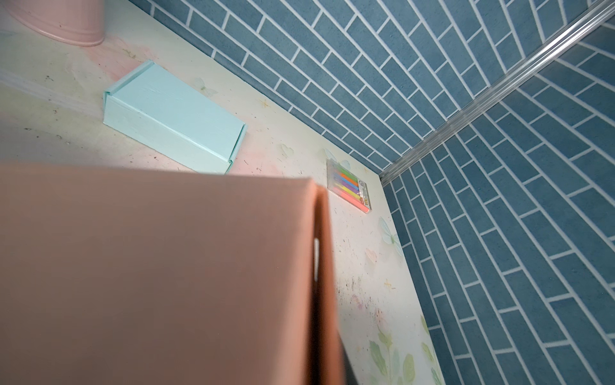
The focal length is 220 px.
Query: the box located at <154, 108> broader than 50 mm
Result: Yes
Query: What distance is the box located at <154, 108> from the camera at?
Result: 277 mm
